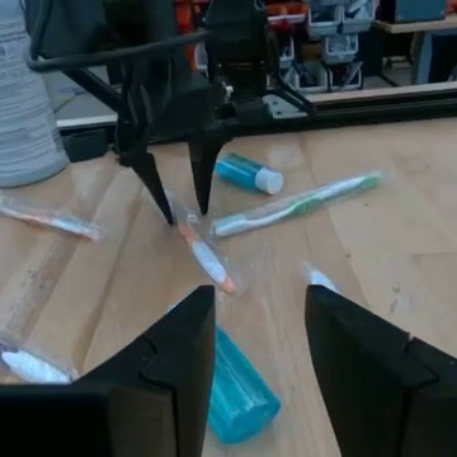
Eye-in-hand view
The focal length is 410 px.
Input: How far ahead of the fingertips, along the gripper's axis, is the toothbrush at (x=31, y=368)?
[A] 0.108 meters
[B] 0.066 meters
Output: [A]
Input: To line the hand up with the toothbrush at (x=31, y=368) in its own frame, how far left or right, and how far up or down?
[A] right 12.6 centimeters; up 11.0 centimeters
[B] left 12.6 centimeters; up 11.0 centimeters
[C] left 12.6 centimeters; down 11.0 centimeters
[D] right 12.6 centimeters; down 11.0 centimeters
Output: [C]
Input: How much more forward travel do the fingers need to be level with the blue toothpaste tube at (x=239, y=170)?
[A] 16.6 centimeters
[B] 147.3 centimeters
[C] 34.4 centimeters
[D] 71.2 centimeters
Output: [C]
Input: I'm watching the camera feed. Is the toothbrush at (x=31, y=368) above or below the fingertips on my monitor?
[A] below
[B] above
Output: [A]
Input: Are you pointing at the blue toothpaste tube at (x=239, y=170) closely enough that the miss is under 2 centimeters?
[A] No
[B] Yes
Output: [A]
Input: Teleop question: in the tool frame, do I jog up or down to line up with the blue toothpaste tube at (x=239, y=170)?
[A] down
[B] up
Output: [A]
